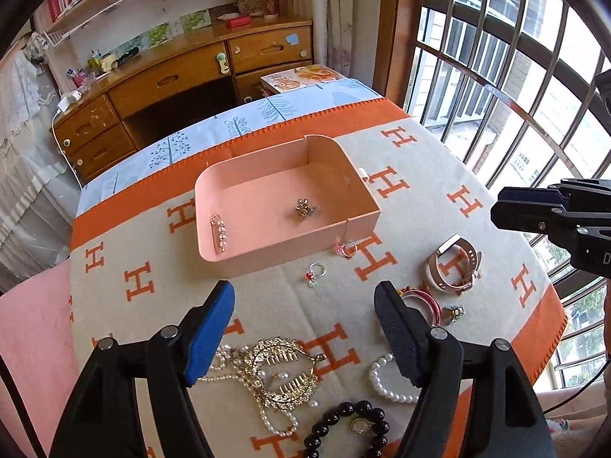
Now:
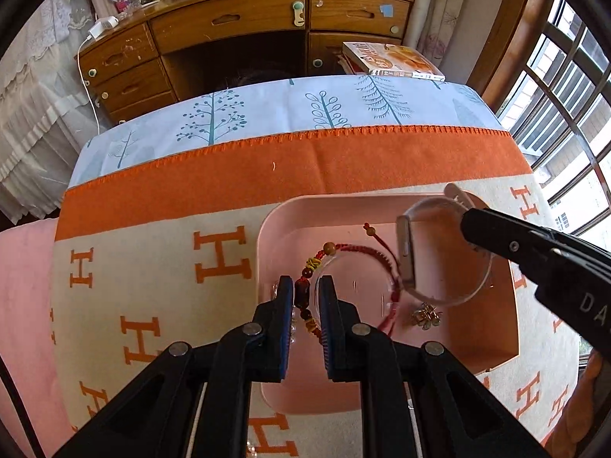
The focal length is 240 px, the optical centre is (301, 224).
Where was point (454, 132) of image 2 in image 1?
[328, 112]
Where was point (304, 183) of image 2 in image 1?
hidden
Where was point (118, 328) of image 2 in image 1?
[123, 280]
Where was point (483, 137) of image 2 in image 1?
[355, 107]
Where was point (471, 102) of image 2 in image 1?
[350, 89]
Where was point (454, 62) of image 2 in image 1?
[360, 63]
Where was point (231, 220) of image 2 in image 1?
[187, 197]
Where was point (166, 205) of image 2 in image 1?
[149, 201]
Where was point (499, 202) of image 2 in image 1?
[368, 142]
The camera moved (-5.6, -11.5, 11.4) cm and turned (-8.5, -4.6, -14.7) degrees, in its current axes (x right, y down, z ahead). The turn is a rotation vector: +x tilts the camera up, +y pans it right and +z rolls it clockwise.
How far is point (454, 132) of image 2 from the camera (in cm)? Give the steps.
Match in image 1: (328, 112)
Lens distortion: too large to triangulate
Depth by eye ≈ 23.4 cm
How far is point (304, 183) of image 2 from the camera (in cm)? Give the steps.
Match in image 1: hidden, so can't triangulate
Depth by eye ≈ 20.3 cm
